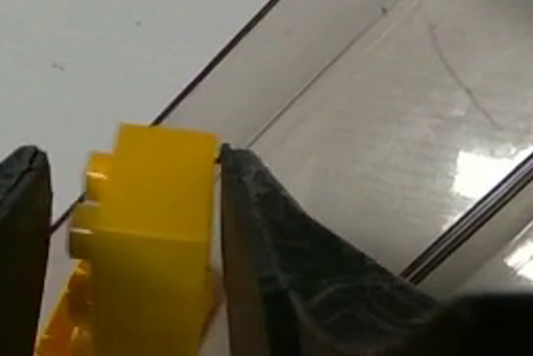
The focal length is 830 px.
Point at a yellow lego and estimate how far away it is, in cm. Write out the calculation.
Position in the image: (140, 295)
Endpoints: (69, 290), (208, 314)
Span in pixels = √((208 − 69)² + (314 − 290)²) = 141 px
True span ≈ 2.4 cm
Distance = focal length × true span ÷ span in pixels = 830 × 2.4 ÷ 141 = 14.1 cm
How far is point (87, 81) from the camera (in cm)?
32.6
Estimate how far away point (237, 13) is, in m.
0.302
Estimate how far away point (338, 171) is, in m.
0.270
